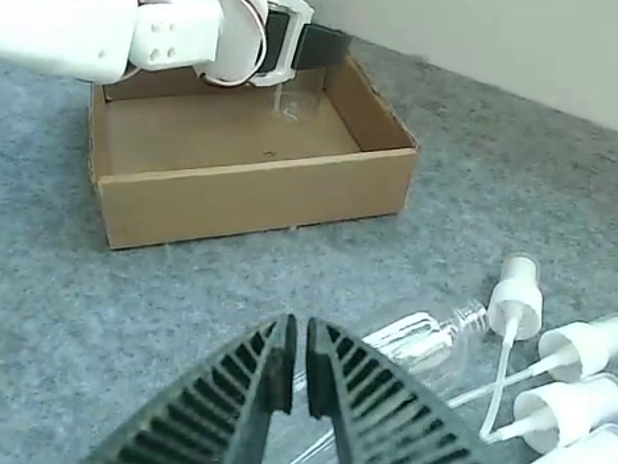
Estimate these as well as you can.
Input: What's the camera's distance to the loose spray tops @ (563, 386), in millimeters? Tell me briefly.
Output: Seen from the camera, the loose spray tops @ (563, 386) lies at a depth of 220 mm.
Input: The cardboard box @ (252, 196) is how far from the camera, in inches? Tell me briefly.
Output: In camera coordinates, the cardboard box @ (252, 196) has a depth of 11.1 in.
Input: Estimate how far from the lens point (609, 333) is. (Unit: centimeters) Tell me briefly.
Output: Point (609, 333) has a depth from the camera of 24.2 cm.
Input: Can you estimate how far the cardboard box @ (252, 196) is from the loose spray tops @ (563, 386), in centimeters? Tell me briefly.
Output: Straight-line distance, the loose spray tops @ (563, 386) to the cardboard box @ (252, 196): 15.6 cm.
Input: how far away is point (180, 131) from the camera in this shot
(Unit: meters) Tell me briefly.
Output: Seen from the camera, point (180, 131) lies at a depth of 0.363 m.
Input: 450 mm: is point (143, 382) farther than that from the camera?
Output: No.
